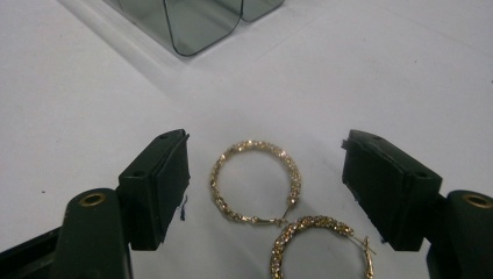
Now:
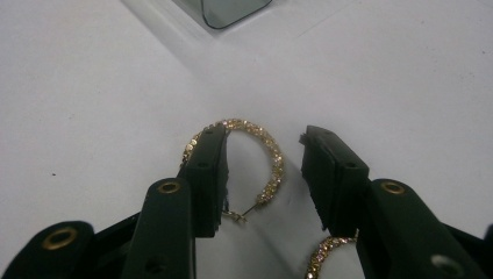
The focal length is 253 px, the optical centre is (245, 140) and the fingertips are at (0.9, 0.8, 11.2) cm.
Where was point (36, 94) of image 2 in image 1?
[25, 123]
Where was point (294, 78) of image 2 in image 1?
[257, 94]
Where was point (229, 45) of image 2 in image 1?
[199, 70]
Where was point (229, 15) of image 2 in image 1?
[197, 43]
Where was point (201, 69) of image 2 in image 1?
[175, 91]
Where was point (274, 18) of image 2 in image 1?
[238, 43]
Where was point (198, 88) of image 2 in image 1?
[173, 108]
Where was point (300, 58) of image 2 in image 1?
[261, 76]
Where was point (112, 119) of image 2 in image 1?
[95, 139]
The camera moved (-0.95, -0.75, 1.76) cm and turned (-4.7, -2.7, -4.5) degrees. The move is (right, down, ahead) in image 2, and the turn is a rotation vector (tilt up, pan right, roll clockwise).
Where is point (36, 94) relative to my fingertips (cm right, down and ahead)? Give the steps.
In image 1: (25, 123)
Lens distortion: small, but there's too little parallax to triangulate reliably
Depth ≈ 12.4 cm
Right of the camera ≈ -10.4 cm
Down from the camera ≈ -2.2 cm
Offset = (right, down, depth) − fingertips = (-10.4, -2.2, 12.4) − (0.9, 0.8, 11.2) = (-11.3, -3.0, 1.2) cm
Between the fingers? no
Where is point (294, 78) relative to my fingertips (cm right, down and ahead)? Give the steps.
In image 1: (257, 94)
Lens distortion: small
With the camera's turn undone = (257, 94) rotated by (4.7, 2.7, 4.5) degrees = (274, 74)
Disparity in x = 274 − 294 = -20 px
Pixels from centre = 274 − 245 = 29 px
Depth = (focal length × move right − pixels from centre × move ahead) ÷ disparity = (253 × (-0.95) − 29 × 1.76) ÷ (-20) = (-240.35 − 51.04) ÷ (-20) = -291.39 ÷ (-20) = 14.6 cm
Right of the camera = (x − centre x) × depth ÷ focal length = (294 − 245) × 14.6 ÷ 253 = 2.8 cm
Down from the camera = (y − centre y) × depth ÷ focal length = (78 − 140) × 14.6 ÷ 253 = -3.6 cm
Offset = (right, down, depth) − fingertips = (2.8, -3.6, 14.6) − (0.9, 0.8, 11.2) = (1.9, -4.4, 3.4) cm
Between the fingers? no
